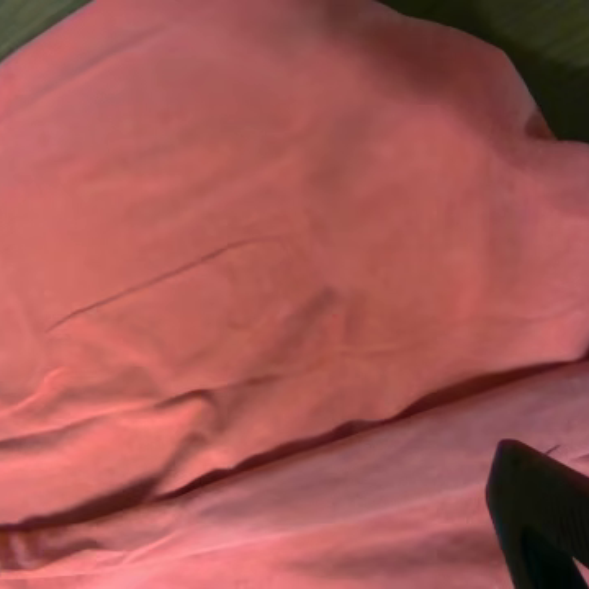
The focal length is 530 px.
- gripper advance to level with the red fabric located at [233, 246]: 16 centimetres.
